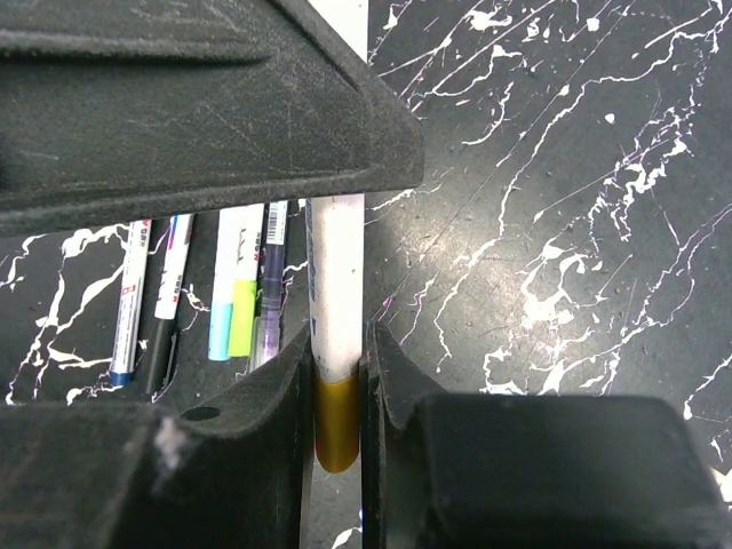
Report the depth value at pixel (302, 50).
=> 74 millimeters
Compare the depth of pixel (477, 276) and pixel (402, 152); which is closer to the camera?
=> Pixel (402, 152)
What's the camera's distance to pixel (519, 305)?
=> 231 millimeters
Say the depth of pixel (106, 399).
=> 252 millimeters
How much greater is the camera distance to pixel (477, 229) than to pixel (185, 150)?
=> 162 millimeters
I'd like to know the distance between pixel (106, 399) and pixel (477, 229).
=> 225 millimeters
